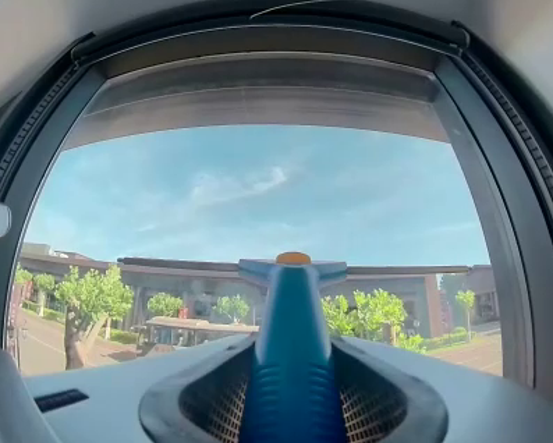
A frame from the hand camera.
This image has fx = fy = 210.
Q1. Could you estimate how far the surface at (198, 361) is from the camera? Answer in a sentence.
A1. Its depth is about 6.8 centimetres.

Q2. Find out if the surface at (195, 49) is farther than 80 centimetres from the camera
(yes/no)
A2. No

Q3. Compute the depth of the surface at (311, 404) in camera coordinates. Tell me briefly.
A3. Approximately 6.1 centimetres.

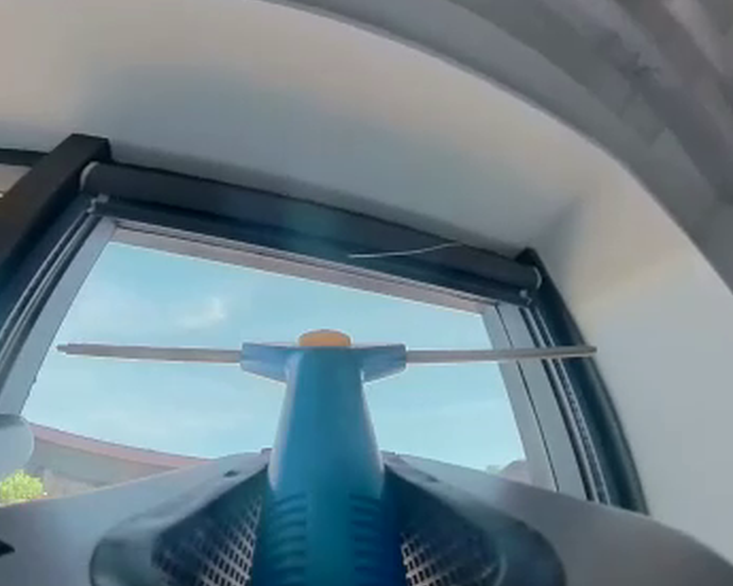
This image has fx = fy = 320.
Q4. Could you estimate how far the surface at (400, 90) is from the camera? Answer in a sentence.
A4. Its depth is about 41.9 centimetres.

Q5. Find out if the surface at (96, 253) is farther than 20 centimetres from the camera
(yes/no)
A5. Yes

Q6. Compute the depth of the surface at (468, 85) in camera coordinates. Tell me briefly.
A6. Approximately 41.9 centimetres.

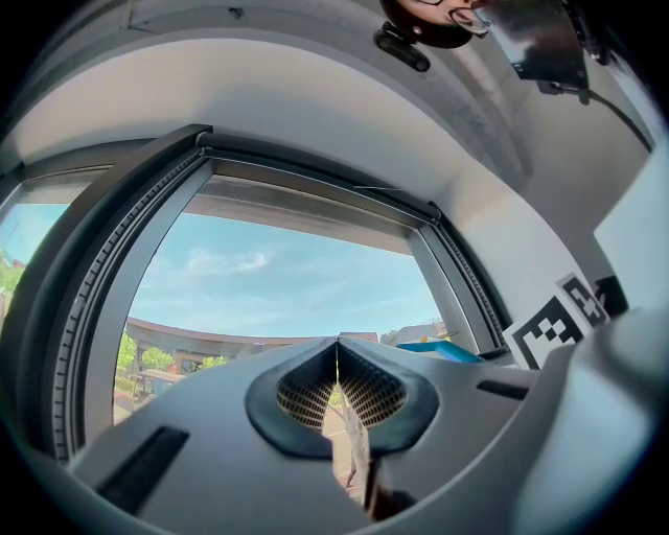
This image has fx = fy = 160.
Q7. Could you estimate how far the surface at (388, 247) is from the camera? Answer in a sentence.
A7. Its depth is about 61.5 centimetres.

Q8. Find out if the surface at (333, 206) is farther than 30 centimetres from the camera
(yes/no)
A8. Yes

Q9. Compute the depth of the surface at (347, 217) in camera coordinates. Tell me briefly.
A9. Approximately 55.0 centimetres.

